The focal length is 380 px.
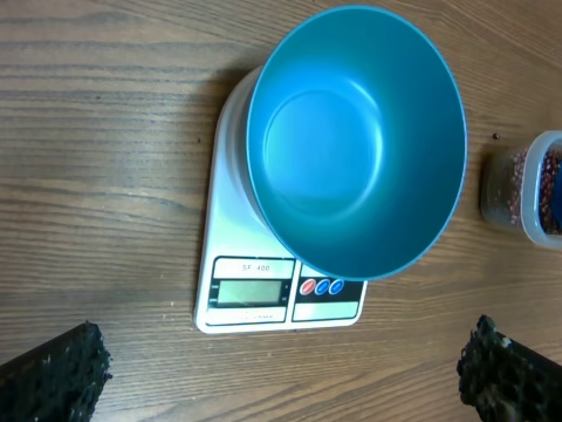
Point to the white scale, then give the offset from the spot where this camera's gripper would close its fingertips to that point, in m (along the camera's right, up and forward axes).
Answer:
(267, 287), offset (-0.013, -0.027, 0.209)

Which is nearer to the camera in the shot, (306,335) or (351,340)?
(306,335)

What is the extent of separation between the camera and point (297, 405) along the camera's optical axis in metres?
0.34

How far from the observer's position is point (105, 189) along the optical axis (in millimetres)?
265

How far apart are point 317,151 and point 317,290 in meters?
0.12

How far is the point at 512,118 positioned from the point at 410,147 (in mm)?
240

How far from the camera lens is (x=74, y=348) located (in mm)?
84

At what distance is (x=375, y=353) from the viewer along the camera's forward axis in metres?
0.38

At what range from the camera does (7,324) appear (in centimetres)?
24.6

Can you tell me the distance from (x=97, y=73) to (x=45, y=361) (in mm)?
234

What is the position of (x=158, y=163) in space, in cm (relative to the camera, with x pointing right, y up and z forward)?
(-8.9, 3.4, 27.9)

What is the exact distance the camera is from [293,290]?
0.32m

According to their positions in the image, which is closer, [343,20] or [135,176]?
[343,20]

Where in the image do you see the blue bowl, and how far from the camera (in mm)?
(356, 140), 302 mm

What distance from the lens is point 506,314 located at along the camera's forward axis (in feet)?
1.54

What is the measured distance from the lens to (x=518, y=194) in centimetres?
37.5

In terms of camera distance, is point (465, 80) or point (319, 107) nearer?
point (319, 107)

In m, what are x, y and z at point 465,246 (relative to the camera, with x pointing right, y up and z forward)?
(0.211, -0.041, 0.427)

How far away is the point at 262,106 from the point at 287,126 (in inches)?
1.18

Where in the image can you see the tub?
(508, 192)
